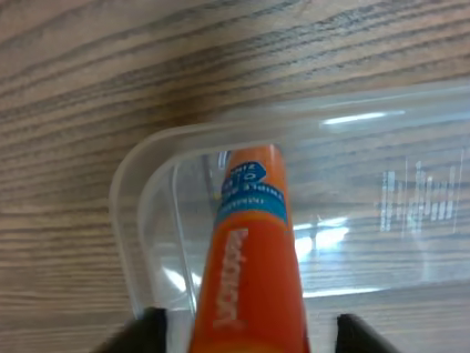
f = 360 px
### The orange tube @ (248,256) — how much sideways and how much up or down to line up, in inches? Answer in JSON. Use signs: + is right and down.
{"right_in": 0.0, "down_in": -0.8}

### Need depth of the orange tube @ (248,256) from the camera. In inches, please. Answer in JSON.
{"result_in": 3.5}

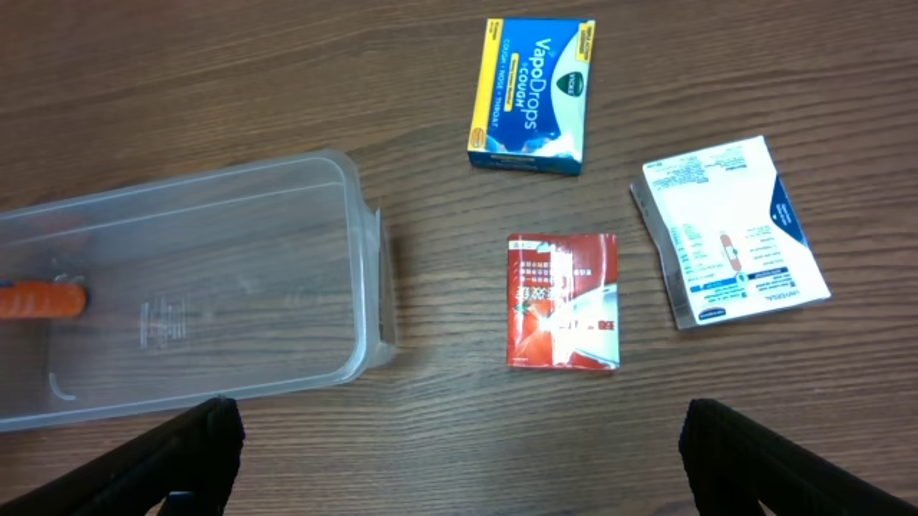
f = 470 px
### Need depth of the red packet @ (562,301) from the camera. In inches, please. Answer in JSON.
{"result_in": 11.7}

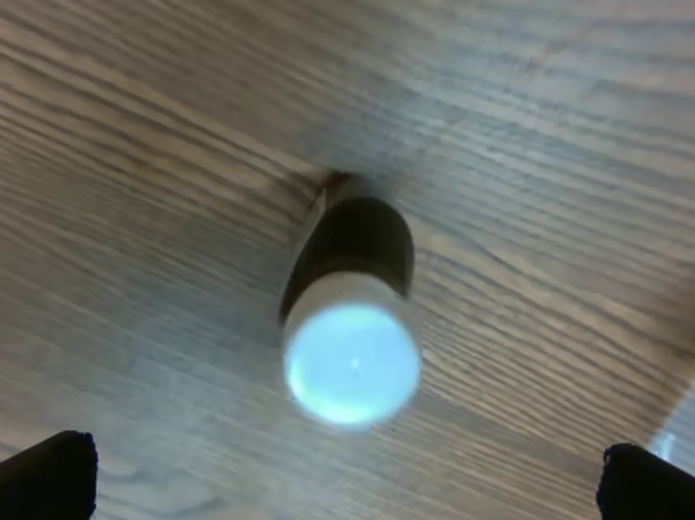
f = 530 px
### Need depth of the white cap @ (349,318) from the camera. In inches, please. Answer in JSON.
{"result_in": 4.1}

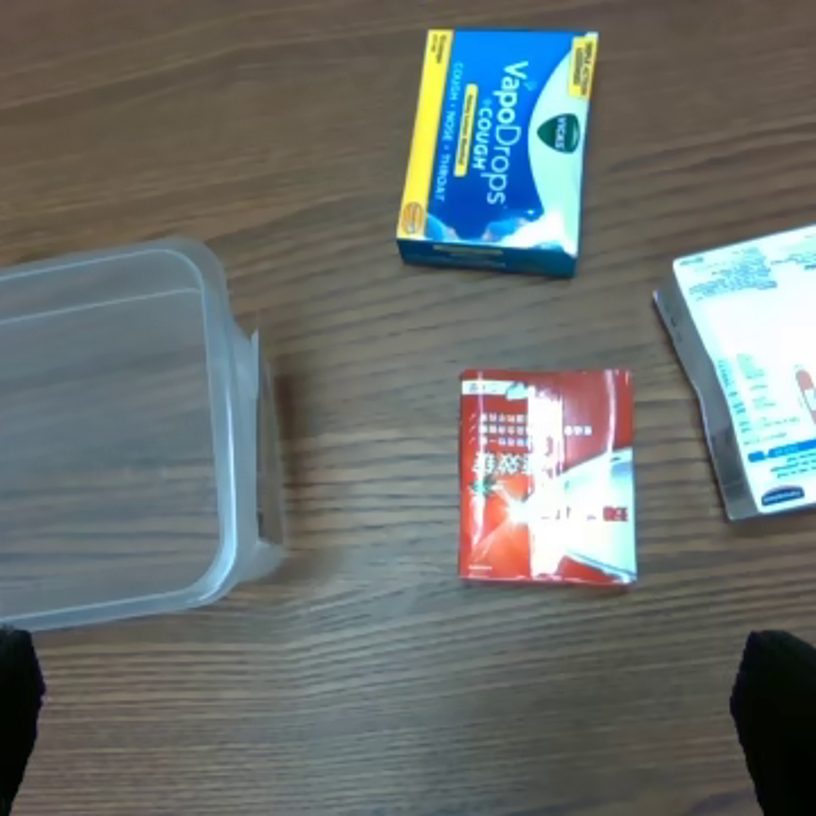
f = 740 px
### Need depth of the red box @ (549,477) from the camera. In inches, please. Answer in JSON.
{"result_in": 11.7}

